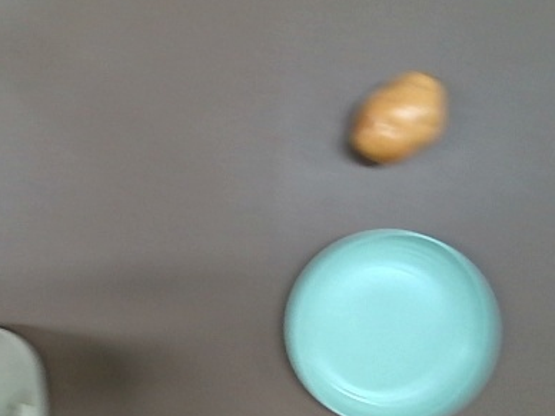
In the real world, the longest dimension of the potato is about ninety-eight millimetres.
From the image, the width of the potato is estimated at sixty-eight millimetres.
